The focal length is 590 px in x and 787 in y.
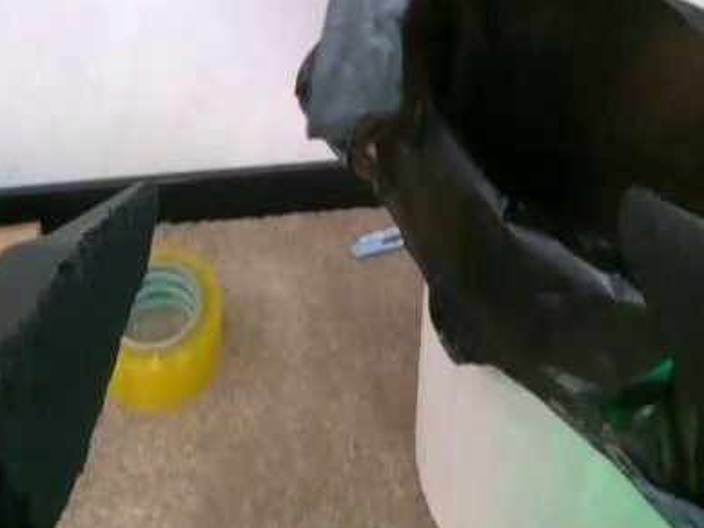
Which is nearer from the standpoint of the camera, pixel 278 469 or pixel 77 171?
pixel 278 469

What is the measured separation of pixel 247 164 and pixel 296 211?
6.4 cm

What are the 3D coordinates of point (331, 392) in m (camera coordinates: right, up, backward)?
(-0.016, -0.078, -0.484)

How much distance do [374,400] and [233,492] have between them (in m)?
0.12

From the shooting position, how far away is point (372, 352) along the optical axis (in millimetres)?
513

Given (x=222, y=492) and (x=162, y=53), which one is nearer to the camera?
(x=222, y=492)

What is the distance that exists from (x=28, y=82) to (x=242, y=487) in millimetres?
341

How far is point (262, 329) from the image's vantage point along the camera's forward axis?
52.0 cm

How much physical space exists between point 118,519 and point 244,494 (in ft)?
0.28

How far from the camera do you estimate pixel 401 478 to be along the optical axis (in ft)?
1.45

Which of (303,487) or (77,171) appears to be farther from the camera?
(77,171)

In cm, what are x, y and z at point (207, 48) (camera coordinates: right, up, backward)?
(-13.7, 15.5, -54.9)

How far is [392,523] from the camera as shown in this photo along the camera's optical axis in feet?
1.38

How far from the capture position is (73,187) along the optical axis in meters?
0.56

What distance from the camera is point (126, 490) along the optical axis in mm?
424

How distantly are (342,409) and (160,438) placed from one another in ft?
0.46

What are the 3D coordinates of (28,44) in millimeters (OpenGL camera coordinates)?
(-290, 147, -508)

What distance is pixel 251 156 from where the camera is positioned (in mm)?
613

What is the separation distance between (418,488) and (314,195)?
267 millimetres

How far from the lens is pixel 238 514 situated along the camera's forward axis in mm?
416

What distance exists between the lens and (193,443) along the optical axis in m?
0.45
